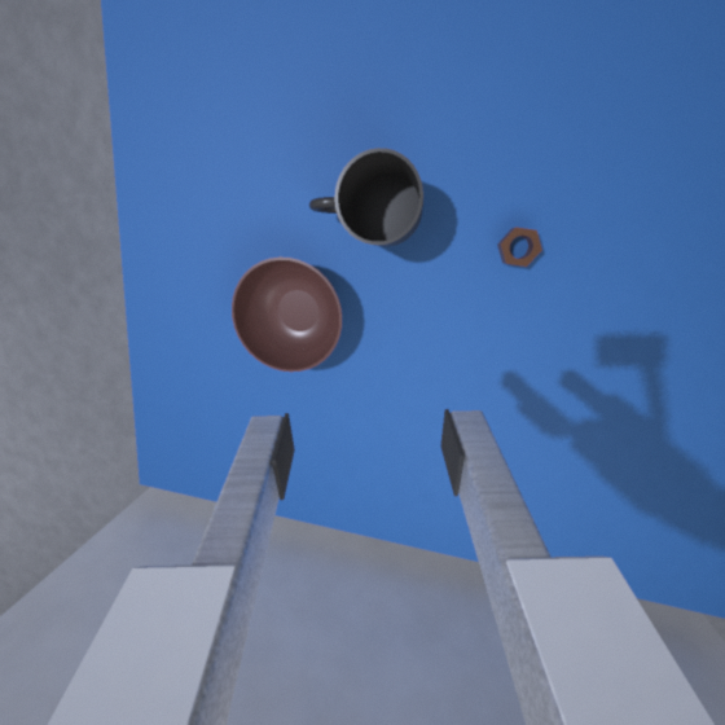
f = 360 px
Compare the depth of pixel (67, 311) and the bowl located at (286, 313); which is closer to the camera? Between the bowl located at (286, 313) and pixel (67, 311), the nearer to the camera turns out to be the bowl located at (286, 313).
How do pixel (526, 464) and the mug located at (377, 197) compare, which is closer to the camera? In the depth comparison of pixel (526, 464) and the mug located at (377, 197), the closer one is the mug located at (377, 197).
From the camera, how far is the nut located at (531, 250)? (in centimetres) The nut located at (531, 250) appears at a camera distance of 39.2 cm.
